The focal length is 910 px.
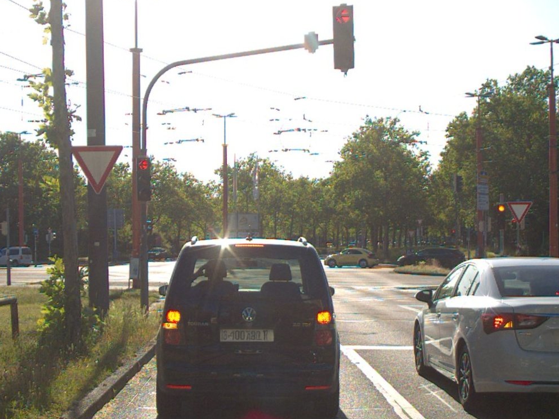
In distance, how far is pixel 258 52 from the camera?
17.7 meters

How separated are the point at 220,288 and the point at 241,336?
1.68 metres

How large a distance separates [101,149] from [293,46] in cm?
483

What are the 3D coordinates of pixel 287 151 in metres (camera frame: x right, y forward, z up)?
(0.31, 36.96, 2.24)

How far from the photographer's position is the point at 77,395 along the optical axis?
28.2 feet

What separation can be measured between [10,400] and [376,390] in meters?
4.11

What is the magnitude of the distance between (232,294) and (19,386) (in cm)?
243

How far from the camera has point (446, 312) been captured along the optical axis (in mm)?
10297

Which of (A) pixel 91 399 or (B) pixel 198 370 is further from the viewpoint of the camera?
(A) pixel 91 399

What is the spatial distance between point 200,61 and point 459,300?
31.5ft

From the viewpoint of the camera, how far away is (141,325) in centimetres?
1385

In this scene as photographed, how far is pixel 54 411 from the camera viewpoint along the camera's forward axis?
7564 mm

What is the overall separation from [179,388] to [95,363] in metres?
3.17

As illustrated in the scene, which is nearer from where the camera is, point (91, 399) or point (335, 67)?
point (91, 399)

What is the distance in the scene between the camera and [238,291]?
974 centimetres

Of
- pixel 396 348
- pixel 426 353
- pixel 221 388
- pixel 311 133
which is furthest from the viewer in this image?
pixel 311 133

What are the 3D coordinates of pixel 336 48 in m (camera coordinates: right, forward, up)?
(1.05, 17.03, 2.85)

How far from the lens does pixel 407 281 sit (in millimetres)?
43255

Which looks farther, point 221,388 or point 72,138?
point 72,138

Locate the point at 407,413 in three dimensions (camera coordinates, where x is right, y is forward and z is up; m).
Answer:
(1.22, 8.59, -1.84)

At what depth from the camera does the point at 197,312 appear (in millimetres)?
7999

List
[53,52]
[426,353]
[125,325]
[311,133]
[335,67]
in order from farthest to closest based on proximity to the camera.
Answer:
[311,133] → [335,67] → [125,325] → [53,52] → [426,353]

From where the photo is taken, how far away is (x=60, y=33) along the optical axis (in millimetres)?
12273
